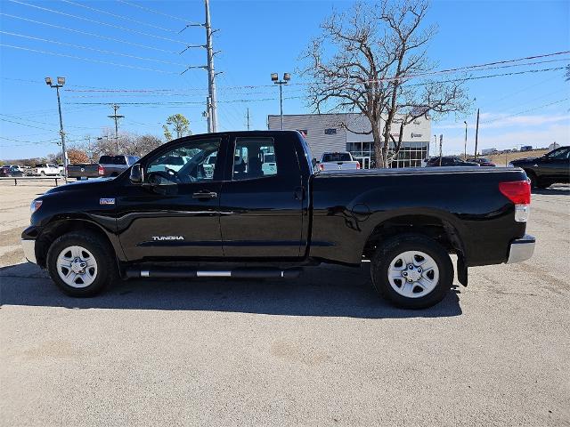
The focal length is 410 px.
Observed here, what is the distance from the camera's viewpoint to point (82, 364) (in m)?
3.27

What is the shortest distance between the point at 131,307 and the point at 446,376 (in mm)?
3273

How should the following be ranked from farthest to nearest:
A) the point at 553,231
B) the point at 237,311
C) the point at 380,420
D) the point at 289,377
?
the point at 553,231 → the point at 237,311 → the point at 289,377 → the point at 380,420

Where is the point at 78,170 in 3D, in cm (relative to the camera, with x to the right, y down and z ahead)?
(-1236, -259, 2430)

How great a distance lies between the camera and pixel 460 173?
416 centimetres

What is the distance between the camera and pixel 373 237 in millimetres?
4531

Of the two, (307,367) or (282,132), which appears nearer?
(307,367)

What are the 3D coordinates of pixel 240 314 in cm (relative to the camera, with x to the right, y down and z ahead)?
(-47, 105, 422)

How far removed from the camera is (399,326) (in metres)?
3.89

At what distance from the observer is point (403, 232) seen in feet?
14.6

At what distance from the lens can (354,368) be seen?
3.15 meters

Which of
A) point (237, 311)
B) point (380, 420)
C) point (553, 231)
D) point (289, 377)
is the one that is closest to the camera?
point (380, 420)

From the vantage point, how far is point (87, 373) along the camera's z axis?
3.14 metres

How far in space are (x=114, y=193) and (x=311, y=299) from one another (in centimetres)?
257

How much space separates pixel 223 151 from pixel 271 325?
6.60ft

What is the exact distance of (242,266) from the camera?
183 inches

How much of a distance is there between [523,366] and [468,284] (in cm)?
205

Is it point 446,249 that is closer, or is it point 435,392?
point 435,392

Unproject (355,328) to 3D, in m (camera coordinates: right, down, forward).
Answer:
(0.67, 1.10, 3.85)

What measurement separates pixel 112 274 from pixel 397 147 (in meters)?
37.3

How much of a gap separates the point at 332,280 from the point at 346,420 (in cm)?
286

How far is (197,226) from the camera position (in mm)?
4516

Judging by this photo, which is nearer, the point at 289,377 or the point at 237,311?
the point at 289,377
